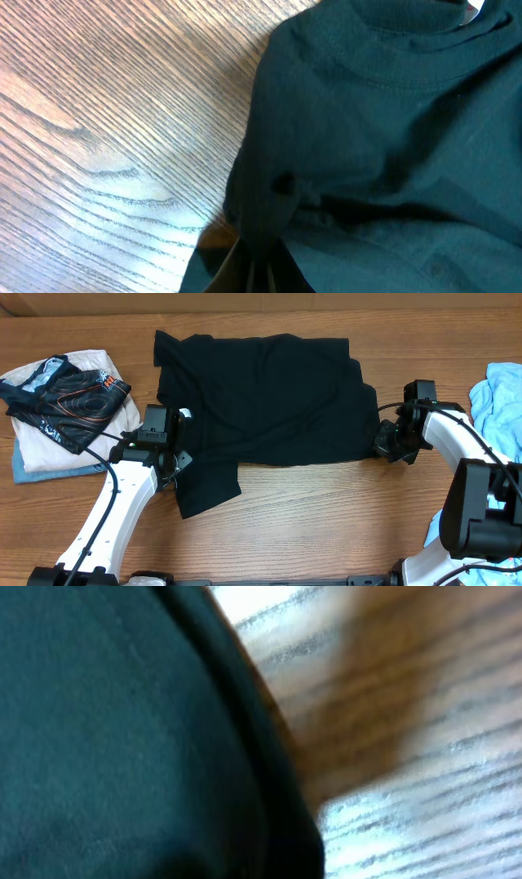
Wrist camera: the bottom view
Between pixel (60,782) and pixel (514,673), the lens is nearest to pixel (514,673).
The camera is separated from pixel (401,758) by 0.093 m.
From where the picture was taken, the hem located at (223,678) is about 0.092 m away.
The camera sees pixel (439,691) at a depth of 0.085 m.
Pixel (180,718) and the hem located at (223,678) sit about 0.014 m from each other.
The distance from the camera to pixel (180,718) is 0.096 m.
